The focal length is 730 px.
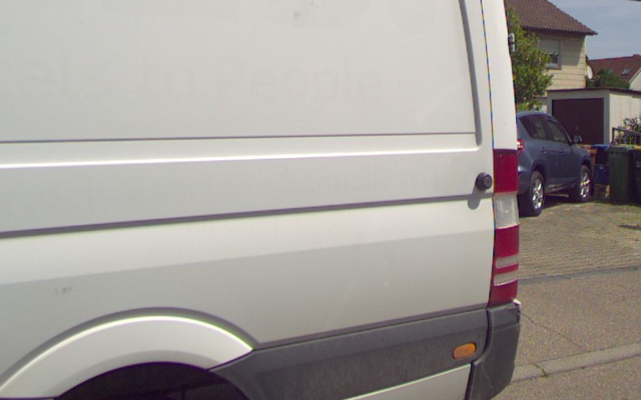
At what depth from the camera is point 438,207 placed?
264cm

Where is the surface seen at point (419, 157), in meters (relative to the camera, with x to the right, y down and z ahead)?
(0.36, -0.15, 2.55)

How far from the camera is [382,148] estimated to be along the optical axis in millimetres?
2490

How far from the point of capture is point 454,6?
2618 millimetres

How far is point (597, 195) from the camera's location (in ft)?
44.2

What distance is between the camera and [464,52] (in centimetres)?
264

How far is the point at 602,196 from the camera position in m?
13.3

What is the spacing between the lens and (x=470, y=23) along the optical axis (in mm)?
2669

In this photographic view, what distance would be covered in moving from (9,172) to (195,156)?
495mm

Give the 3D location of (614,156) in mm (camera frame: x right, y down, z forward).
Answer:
(5740, -815, 13776)

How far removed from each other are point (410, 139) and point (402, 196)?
0.20 meters

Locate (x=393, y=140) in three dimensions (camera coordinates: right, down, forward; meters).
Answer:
(0.26, -0.20, 2.53)

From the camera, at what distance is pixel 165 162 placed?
213 centimetres

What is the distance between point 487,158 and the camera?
2.75m

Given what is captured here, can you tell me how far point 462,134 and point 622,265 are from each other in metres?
5.50
